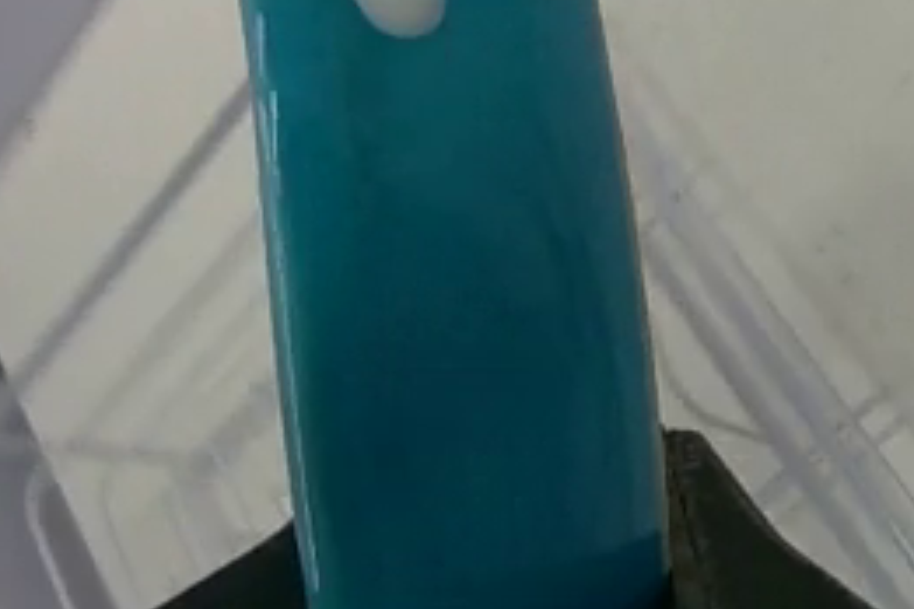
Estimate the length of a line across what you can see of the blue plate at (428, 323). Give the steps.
Physical size ≈ 2.6 cm
Edge pixels: (275, 296), (637, 252)
Size in pixels = sqrt((637 - 275)^2 + (296 - 252)^2) = 365 px
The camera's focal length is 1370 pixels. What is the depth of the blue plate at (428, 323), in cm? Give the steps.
Depth = focal length * physical size / size in pixels = 1370 * 2.6 / 365 = 9.8 cm
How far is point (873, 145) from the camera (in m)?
0.425
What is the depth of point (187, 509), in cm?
58.5
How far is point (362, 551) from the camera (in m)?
0.093
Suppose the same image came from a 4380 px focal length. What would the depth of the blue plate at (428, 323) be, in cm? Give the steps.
Depth = focal length * physical size / size in pixels = 4380 * 2.6 / 365 = 31.2 cm
